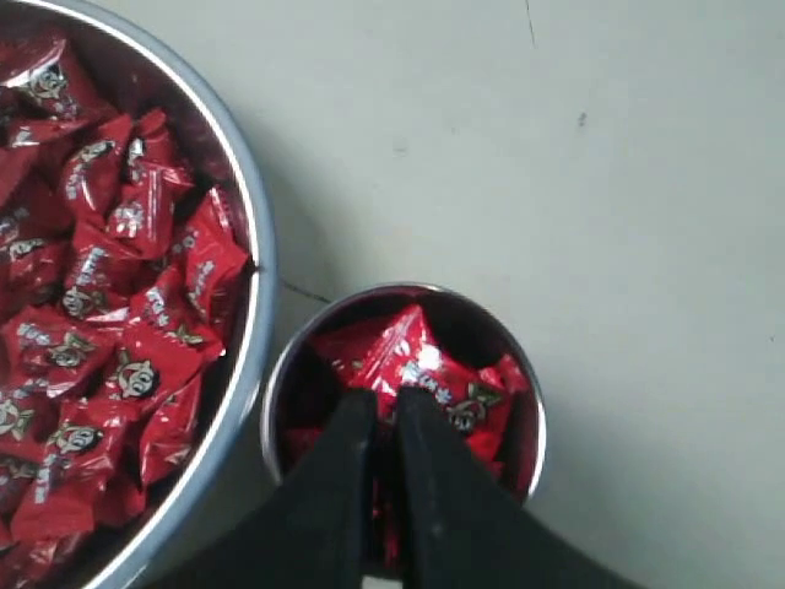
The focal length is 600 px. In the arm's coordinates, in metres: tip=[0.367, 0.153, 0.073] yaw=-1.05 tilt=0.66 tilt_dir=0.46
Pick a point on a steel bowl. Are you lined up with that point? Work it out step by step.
Steel bowl: at (140, 74)
Spot straight below the gripper: (369, 441)
Offset right in the image ≈ -0.087 m
Offset up in the image ≈ 0.127 m
Image right, in the arm's axes = (cos(yaw), sin(yaw)) = (cos(-1.05), sin(-1.05)) = (0.498, -0.867)
Image up, in the arm's axes = (-sin(yaw), cos(yaw)) = (0.867, 0.498)
Move = offset right × image right + offset up × image up = -0.087 × (0.498, -0.867) + 0.127 × (0.867, 0.498) = (0.067, 0.139) m
New position = tip + move = (0.367, 0.153) + (0.067, 0.139) = (0.434, 0.292) m
Length of the move = √(0.067² + 0.139²) = 0.154 m
Lined up (within 0.02 m)? 0.154 ≥ 0.02, so no
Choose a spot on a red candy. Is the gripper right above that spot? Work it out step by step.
Red candy: at (82, 448)
Spot straight below the gripper: (369, 441)
Offset right in the image ≈ -0.086 m
Offset up in the image ≈ -0.004 m
Image right, in the arm's axes = (cos(yaw), sin(yaw)) = (cos(-1.05), sin(-1.05)) = (0.498, -0.867)
Image up, in the arm's axes = (-sin(yaw), cos(yaw)) = (0.867, 0.498)
Move = offset right × image right + offset up × image up = -0.086 × (0.498, -0.867) + (-0.004) × (0.867, 0.498) = (-0.046, 0.073) m
New position = tip + move = (0.367, 0.153) + (-0.046, 0.073) = (0.321, 0.226) m
Length of the move = √((-0.046)² + 0.073²) = 0.086 m
Lined up (within 0.02 m)? 0.086 ≥ 0.02, so no
